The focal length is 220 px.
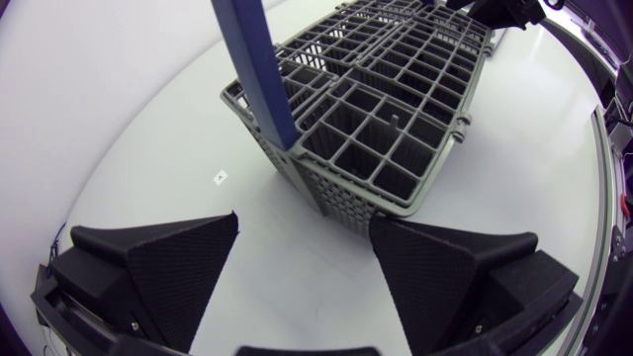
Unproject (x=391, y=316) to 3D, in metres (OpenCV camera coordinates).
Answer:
(0.072, 0.133, 0.148)

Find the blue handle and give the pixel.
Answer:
(252, 69)

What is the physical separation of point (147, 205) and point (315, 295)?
273 mm

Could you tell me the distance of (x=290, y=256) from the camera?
0.198 metres

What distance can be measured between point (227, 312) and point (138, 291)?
0.188 meters

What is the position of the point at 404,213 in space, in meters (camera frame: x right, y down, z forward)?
(0.043, 0.023, 0.091)

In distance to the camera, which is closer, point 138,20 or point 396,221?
point 396,221

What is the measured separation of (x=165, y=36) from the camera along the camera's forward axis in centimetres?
39.8

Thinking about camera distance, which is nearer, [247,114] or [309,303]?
[247,114]

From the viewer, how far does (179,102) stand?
39.0cm

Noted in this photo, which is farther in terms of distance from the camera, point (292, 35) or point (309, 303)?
point (292, 35)

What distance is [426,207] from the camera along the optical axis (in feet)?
0.623

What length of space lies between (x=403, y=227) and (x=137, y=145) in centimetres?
47.6

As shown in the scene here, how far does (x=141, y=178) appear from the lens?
0.307 metres

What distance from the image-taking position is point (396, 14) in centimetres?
16.4

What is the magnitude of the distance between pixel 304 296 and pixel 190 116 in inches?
13.26

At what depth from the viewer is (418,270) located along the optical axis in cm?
6.1

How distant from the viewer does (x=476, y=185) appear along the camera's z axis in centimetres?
18.5
